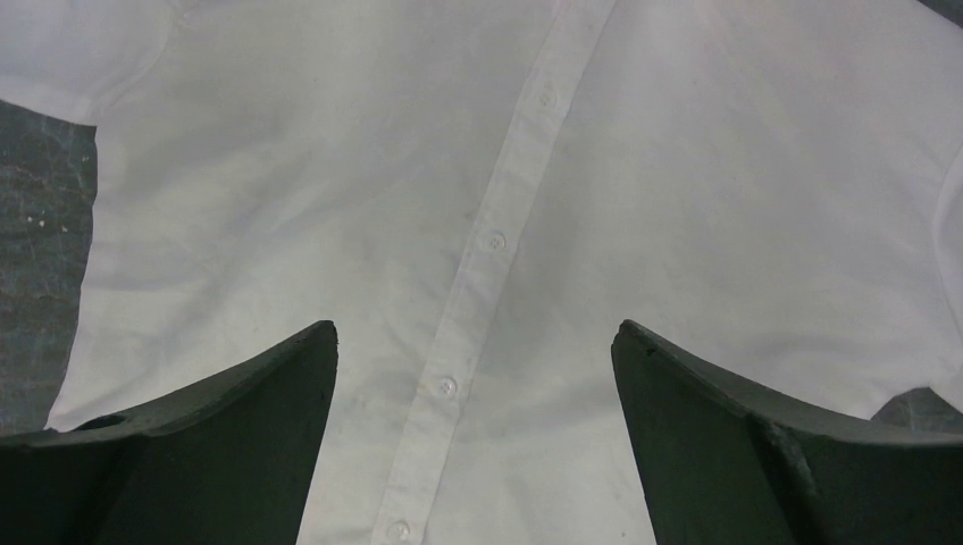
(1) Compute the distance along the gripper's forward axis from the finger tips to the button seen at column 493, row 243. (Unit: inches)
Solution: 4 in
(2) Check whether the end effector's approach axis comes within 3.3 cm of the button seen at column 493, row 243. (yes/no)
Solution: No
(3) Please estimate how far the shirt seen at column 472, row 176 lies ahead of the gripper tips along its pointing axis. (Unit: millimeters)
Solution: 128 mm
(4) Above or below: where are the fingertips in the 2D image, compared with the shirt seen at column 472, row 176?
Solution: Below
